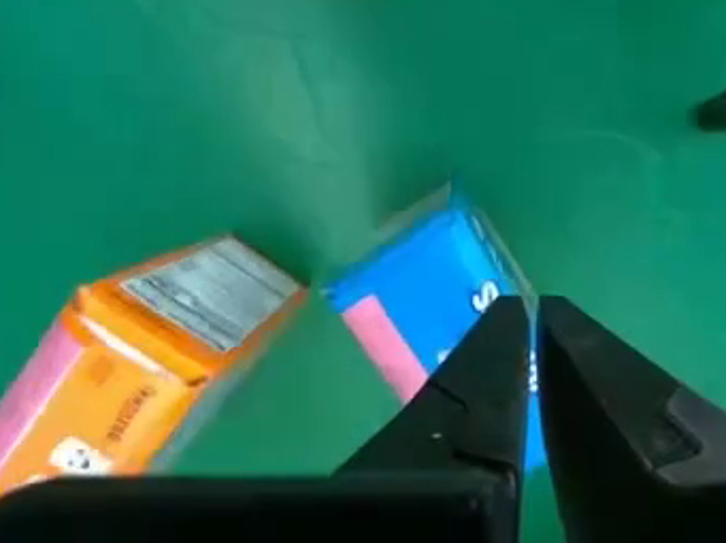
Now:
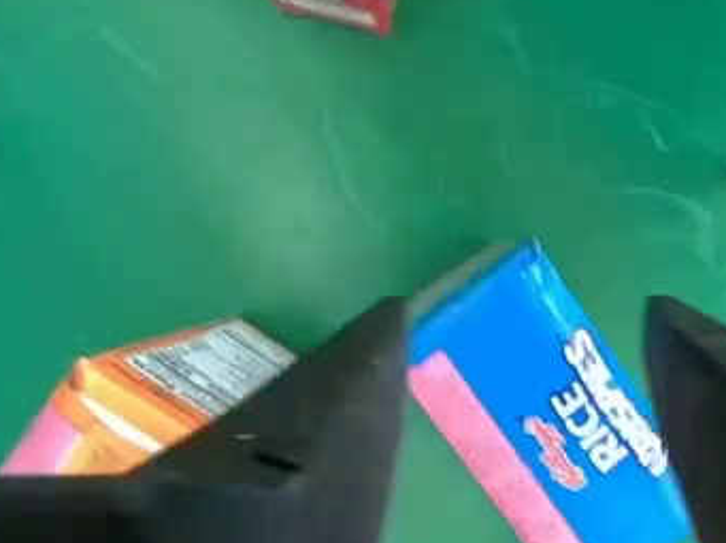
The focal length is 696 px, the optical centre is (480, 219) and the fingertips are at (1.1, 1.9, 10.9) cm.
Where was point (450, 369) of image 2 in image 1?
[379, 309]
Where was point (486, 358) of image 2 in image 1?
[410, 302]
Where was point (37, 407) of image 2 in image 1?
[47, 324]
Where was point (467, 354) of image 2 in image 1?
[395, 298]
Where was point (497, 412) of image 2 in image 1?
[415, 345]
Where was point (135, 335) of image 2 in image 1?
[133, 253]
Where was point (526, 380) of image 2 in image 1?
[440, 321]
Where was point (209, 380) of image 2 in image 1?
[195, 299]
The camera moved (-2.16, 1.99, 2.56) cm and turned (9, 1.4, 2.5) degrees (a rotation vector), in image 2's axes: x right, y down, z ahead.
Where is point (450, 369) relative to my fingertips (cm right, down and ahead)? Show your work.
In image 1: (379, 309)
Lens distortion: small
Without the rotation = (379, 309) rotated by (-9, -1.4, -2.5) degrees = (364, 429)
Disparity in x = 364 - 450 = -86 px
Pixels from centre = 364 - 480 = -116 px
Depth = (focal length * move right - pixels from centre * move ahead) / disparity = (696 * (-2.16) - (-116) * 2.56) / (-86) = (-1503.36 - (-296.96)) / (-86) = -1206.4 / (-86) = 14.0 cm
Right of the camera = (x - centre x) * depth / focal length = (450 - 480) * 14.0 / 696 = -0.6 cm
Down from the camera = (y - centre y) * depth / focal length = (369 - 219) * 14.0 / 696 = 3.0 cm
From the fingertips = (right, down, depth) - fingertips = (-0.6, 3.0, 14.0) - (1.1, 1.9, 10.9) = (-1.7, 1.1, 3.1) cm
Between the fingers? no
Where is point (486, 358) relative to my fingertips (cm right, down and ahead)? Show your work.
In image 1: (410, 302)
Lens distortion: small
Without the rotation = (410, 302) rotated by (-9, -1.4, -2.5) degrees = (396, 420)
Disparity in x = 396 - 486 = -90 px
Pixels from centre = 396 - 480 = -84 px
Depth = (focal length * move right - pixels from centre * move ahead) / disparity = (696 * (-2.16) - (-84) * 2.56) / (-90) = (-1503.36 - (-215.04)) / (-90) = -1288.32 / (-90) = 14.3 cm
Right of the camera = (x - centre x) * depth / focal length = (486 - 480) * 14.3 / 696 = 0.1 cm
Down from the camera = (y - centre y) * depth / focal length = (358 - 219) * 14.3 / 696 = 2.9 cm
From the fingertips = (right, down, depth) - fingertips = (0.1, 2.9, 14.3) - (1.1, 1.9, 10.9) = (-1.0, 1.0, 3.4) cm
Between the fingers? no
